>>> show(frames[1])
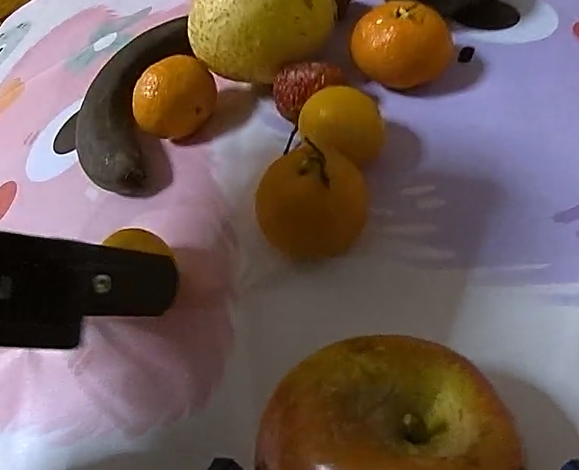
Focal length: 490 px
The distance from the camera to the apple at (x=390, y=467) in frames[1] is eight centimetres.
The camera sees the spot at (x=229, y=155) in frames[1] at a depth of twenty-two centimetres.
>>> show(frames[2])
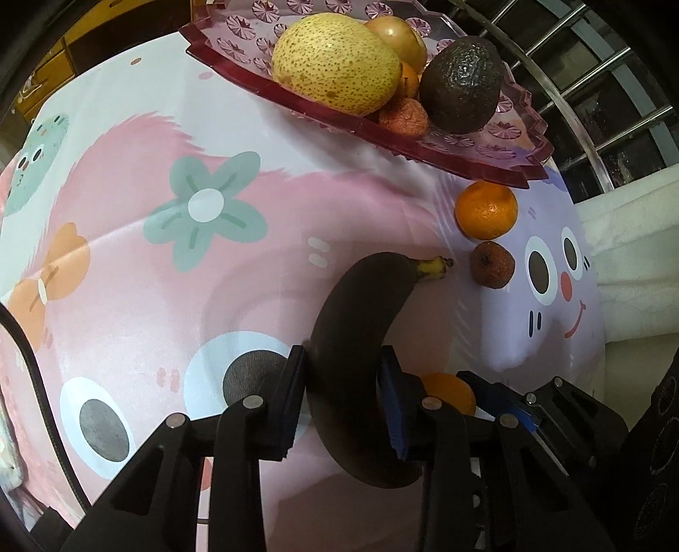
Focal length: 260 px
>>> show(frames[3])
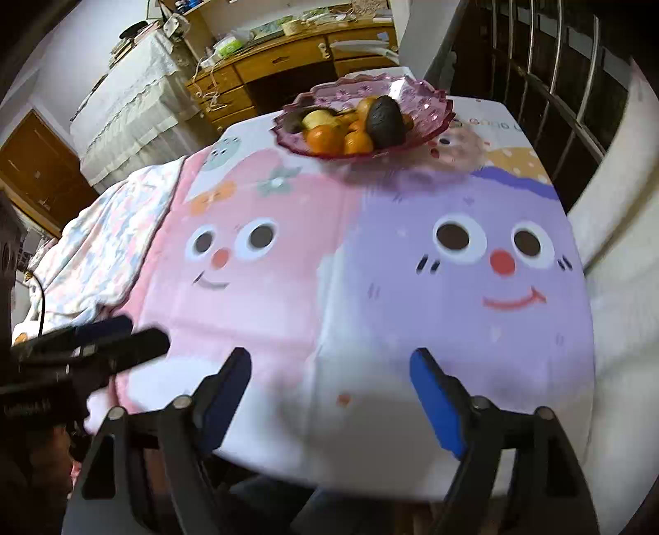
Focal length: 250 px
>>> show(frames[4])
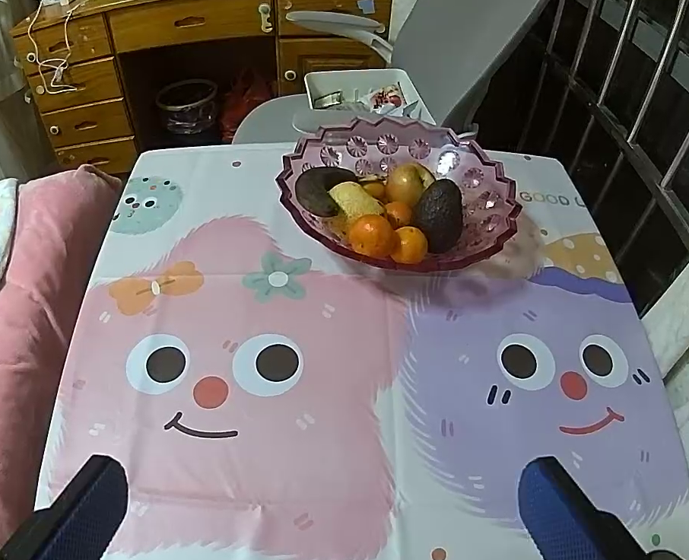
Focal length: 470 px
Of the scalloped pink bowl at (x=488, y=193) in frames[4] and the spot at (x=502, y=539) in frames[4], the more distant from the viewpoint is the scalloped pink bowl at (x=488, y=193) in frames[4].
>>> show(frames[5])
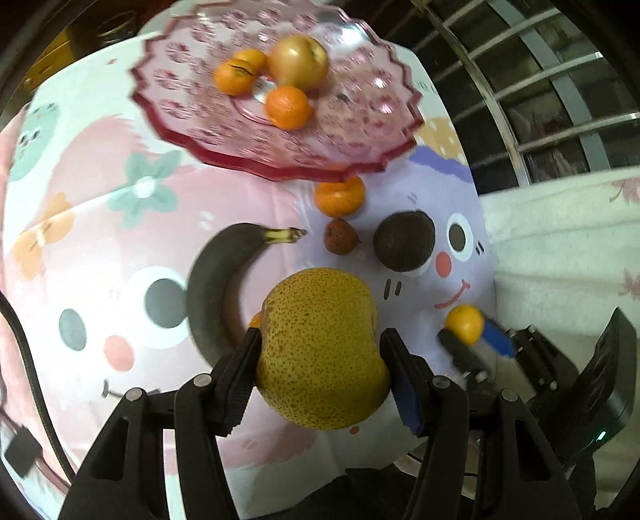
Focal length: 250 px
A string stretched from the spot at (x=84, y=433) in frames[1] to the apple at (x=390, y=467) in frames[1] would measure fourteen centimetres.
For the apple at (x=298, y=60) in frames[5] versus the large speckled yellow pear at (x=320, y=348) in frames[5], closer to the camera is the large speckled yellow pear.
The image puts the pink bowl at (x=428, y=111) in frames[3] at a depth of thirty centimetres.
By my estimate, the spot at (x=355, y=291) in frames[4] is fifty centimetres from the camera.
